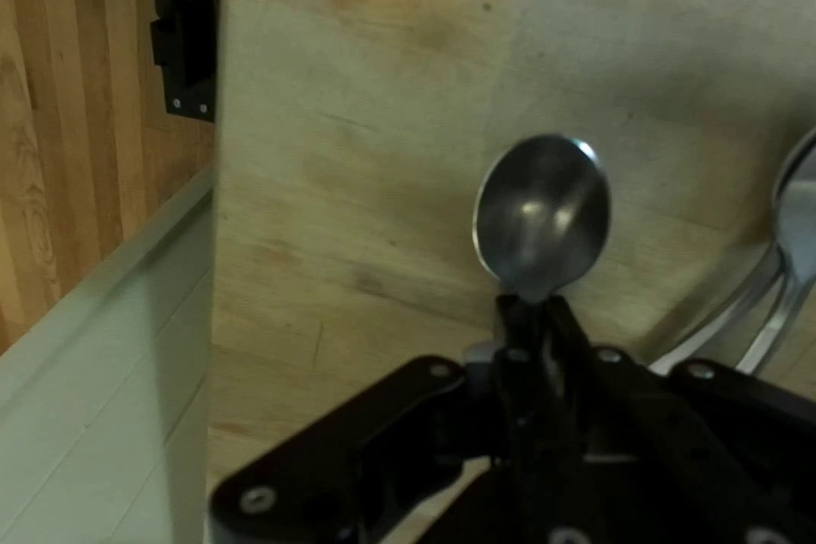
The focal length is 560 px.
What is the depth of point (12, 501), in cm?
50.9
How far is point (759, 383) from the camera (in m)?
0.12
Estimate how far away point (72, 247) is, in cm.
131.9
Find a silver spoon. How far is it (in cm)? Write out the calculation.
Location: (543, 216)
Edges: (477, 253), (604, 177)
Size in the image = √((604 - 477)² + (253 - 177)²) = 148 px
Real size ≈ 3.9 cm
Depth = focal length · real size / size in the image = 560 · 3.9 / 148 = 14.8 cm
